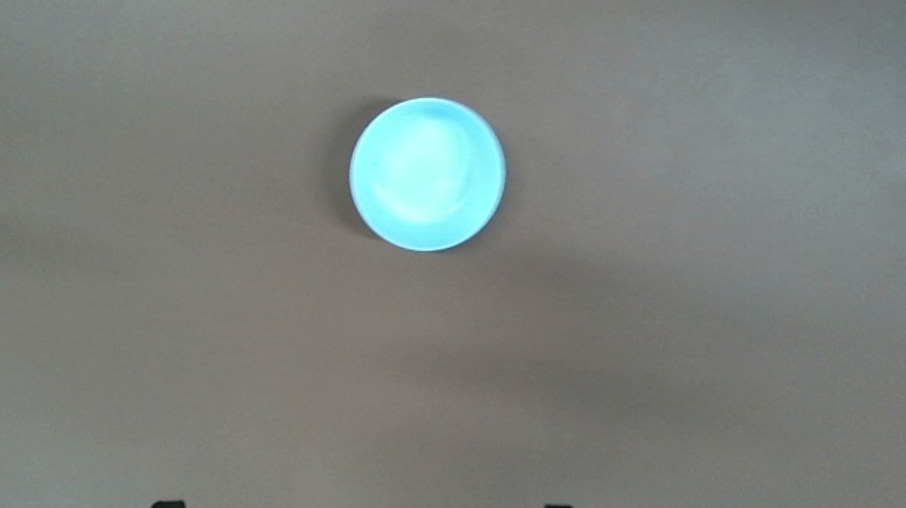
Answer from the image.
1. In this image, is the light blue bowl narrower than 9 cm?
no
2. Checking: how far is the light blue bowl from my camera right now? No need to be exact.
about 51 cm
